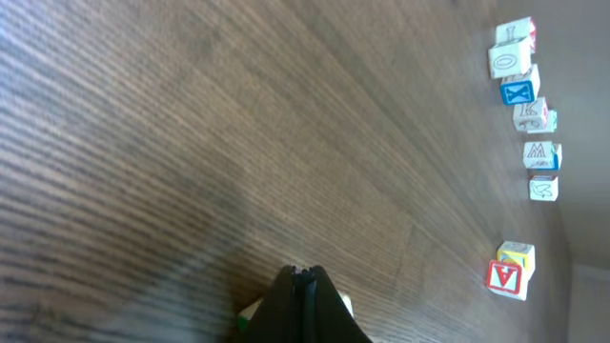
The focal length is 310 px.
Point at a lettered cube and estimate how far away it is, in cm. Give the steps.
Pixel: (509, 52)
Endpoints: (507, 41), (513, 74)
Apparent size = √((513 − 507)² + (74 − 41)²) = 34 px
Physical size ≈ 3.2 cm
Distance = focal length × physical size / apparent size = 310 × 3.2 / 34 = 29.2 cm
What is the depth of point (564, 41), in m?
0.347
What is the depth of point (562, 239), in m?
0.704
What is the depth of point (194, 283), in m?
0.102
